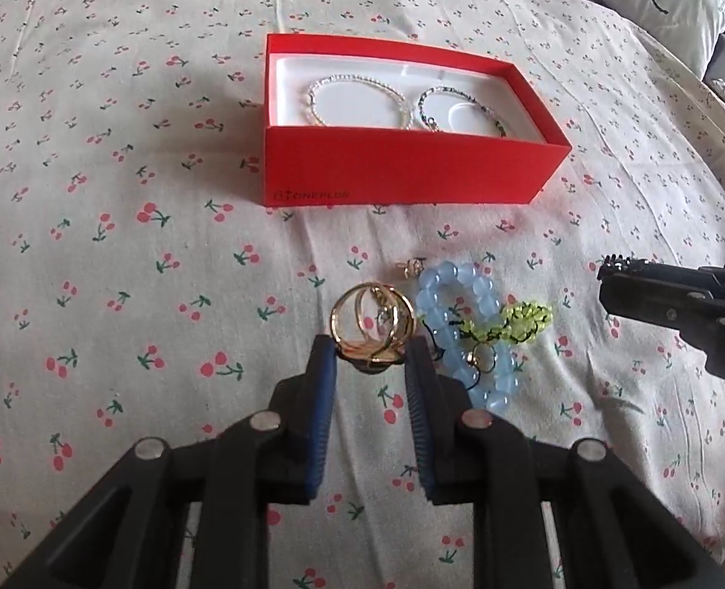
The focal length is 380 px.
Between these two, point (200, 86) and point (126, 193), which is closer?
point (126, 193)

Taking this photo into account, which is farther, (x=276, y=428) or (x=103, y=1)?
(x=103, y=1)

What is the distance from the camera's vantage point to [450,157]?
18.4cm

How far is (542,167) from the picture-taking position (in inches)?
8.04

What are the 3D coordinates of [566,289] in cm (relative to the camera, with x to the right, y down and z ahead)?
(12.4, -0.1, 21.0)

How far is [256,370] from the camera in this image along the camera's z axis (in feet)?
0.519

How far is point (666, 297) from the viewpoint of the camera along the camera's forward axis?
11.6 centimetres

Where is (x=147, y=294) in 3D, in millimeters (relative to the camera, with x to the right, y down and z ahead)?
(-99, 2, 158)

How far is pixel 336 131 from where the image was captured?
15.6 cm

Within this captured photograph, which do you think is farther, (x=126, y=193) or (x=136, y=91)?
(x=136, y=91)

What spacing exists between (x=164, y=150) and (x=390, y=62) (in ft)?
0.494

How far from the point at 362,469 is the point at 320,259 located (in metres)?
0.100

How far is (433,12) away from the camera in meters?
0.321

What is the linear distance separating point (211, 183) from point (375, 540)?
0.621ft

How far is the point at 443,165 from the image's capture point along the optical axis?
190 millimetres

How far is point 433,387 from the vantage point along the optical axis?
91mm

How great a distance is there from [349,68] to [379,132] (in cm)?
8.2

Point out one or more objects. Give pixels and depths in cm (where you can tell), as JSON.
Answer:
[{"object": "small gold charm", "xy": [409, 266], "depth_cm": 19.7}, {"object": "pale beaded bracelet", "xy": [359, 100]}, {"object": "red box", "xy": [397, 166], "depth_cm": 18.5}, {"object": "light blue bead bracelet", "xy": [446, 336]}, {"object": "dark beaded bracelet", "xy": [456, 107]}]
